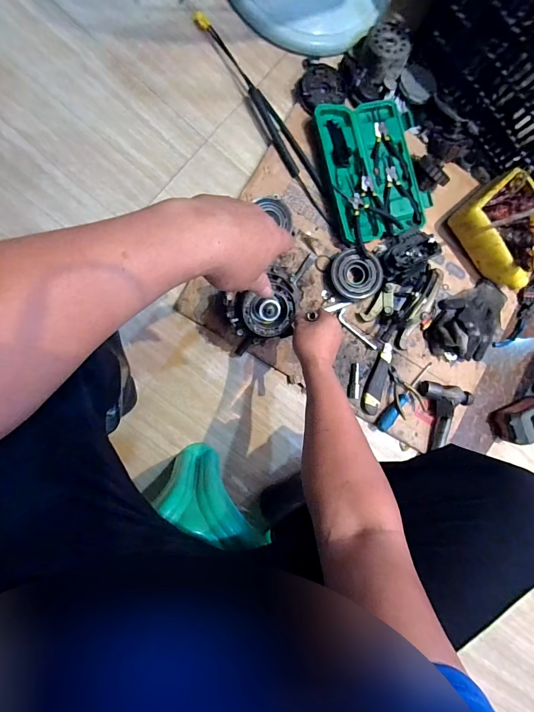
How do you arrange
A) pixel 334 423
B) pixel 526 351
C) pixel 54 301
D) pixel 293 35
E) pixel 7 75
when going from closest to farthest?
pixel 54 301 → pixel 334 423 → pixel 7 75 → pixel 293 35 → pixel 526 351

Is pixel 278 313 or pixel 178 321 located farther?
pixel 178 321

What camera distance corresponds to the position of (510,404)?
883mm

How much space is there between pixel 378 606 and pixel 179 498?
35.4 centimetres

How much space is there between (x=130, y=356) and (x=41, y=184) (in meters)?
0.375

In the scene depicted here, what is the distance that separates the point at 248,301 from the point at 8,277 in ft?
1.324

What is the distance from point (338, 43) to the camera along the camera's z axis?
809 mm

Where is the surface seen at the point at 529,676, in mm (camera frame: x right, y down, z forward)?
(690, 843, 927)

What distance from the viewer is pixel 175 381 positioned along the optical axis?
72.7cm

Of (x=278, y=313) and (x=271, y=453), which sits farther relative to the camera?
(x=271, y=453)

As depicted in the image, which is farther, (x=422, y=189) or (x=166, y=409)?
(x=422, y=189)

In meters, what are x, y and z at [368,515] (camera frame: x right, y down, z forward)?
(0.106, 0.166, 0.367)

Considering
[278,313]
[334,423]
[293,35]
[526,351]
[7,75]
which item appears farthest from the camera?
[526,351]

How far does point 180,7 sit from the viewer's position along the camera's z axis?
0.749 m

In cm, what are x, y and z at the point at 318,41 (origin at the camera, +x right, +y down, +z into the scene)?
(11.7, -71.3, 80.1)

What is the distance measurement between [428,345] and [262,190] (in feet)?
1.679

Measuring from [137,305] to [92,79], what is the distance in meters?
0.773

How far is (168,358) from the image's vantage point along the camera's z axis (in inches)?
28.58

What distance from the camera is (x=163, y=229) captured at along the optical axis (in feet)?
0.726

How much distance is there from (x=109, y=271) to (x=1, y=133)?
741mm

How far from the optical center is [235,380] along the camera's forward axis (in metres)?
0.748

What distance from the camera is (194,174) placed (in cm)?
74.5

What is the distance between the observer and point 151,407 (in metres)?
0.718
